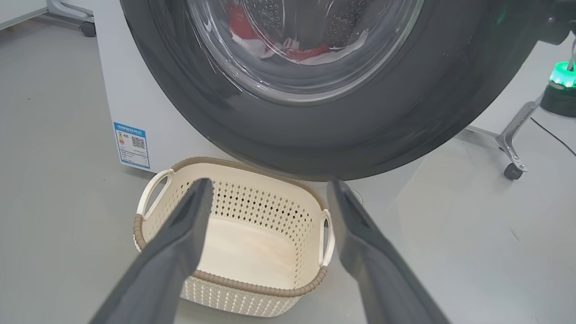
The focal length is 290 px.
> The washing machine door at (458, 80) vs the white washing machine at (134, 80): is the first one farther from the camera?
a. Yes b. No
b. No
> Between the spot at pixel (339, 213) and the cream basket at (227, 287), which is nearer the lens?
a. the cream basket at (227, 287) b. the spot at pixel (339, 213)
b. the spot at pixel (339, 213)
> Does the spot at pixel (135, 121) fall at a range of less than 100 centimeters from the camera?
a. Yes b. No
a. Yes
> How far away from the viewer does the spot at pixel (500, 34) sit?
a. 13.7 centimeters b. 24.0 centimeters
b. 24.0 centimeters
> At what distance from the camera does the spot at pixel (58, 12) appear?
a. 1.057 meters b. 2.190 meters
a. 1.057 meters
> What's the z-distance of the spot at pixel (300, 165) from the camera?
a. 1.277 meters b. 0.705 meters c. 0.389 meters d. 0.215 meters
c. 0.389 meters
